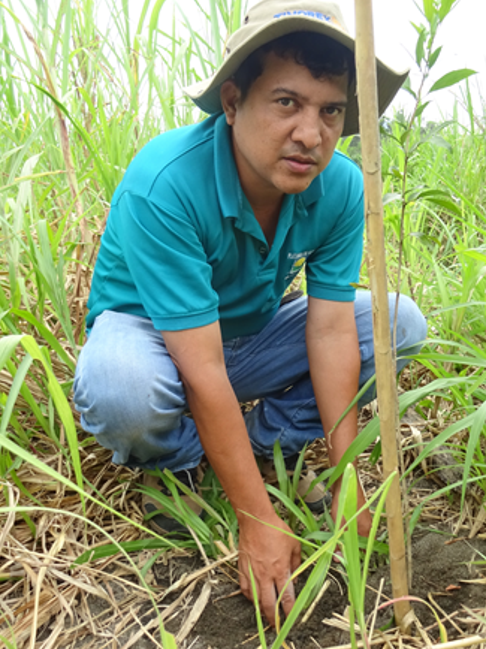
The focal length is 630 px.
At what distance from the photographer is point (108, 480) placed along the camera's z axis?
1.58m

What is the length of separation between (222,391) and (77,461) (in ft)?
1.33

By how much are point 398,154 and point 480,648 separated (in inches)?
74.4

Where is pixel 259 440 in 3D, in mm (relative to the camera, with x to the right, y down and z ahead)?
(46, 321, 1728)

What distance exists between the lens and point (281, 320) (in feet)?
5.76

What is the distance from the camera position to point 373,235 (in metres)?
0.78

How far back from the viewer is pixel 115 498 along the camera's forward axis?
1519 millimetres

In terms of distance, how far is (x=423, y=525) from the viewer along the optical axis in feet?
4.21

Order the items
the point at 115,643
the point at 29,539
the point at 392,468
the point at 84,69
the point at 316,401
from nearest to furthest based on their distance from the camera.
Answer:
1. the point at 392,468
2. the point at 115,643
3. the point at 29,539
4. the point at 316,401
5. the point at 84,69

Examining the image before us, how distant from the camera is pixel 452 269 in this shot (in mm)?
2146

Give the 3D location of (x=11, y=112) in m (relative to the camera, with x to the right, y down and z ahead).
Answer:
(-0.80, -0.72, 2.29)

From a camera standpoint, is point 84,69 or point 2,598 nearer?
point 2,598

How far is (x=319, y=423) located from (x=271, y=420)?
0.13 m

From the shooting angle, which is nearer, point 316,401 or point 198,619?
point 198,619

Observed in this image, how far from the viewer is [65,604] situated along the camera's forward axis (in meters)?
1.17

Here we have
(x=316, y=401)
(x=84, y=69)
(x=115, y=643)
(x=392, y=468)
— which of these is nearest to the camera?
(x=392, y=468)

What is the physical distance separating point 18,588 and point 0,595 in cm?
5

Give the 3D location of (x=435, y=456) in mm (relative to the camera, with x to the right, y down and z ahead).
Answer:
(468, 321, 1502)

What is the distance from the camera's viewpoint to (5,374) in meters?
1.58

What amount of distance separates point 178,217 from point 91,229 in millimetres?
847

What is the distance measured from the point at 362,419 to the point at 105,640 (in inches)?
36.0

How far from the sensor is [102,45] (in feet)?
7.11
